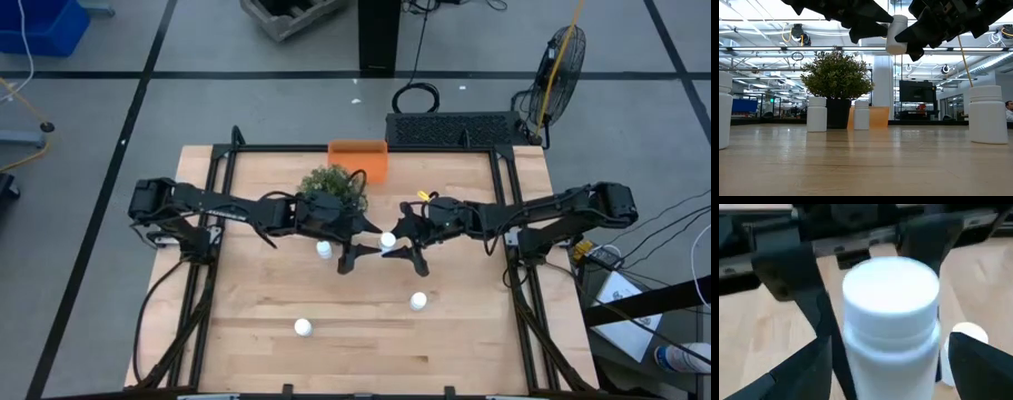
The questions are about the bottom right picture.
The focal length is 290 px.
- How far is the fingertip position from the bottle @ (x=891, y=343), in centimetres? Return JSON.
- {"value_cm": 1.1}
